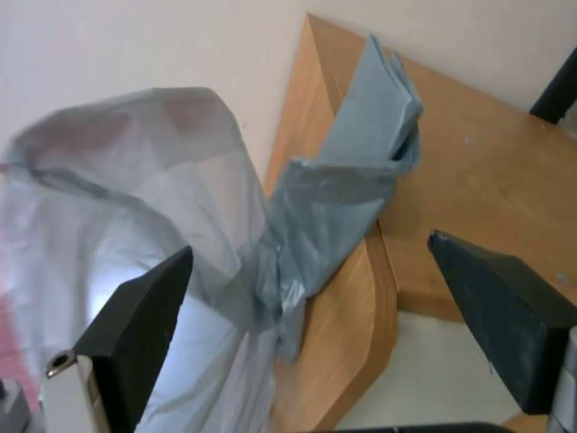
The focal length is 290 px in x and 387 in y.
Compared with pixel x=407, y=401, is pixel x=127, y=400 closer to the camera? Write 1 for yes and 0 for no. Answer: 1
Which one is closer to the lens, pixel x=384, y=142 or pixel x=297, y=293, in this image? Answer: Pixel x=384, y=142.
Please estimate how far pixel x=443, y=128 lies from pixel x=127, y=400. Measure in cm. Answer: About 31.5 cm.
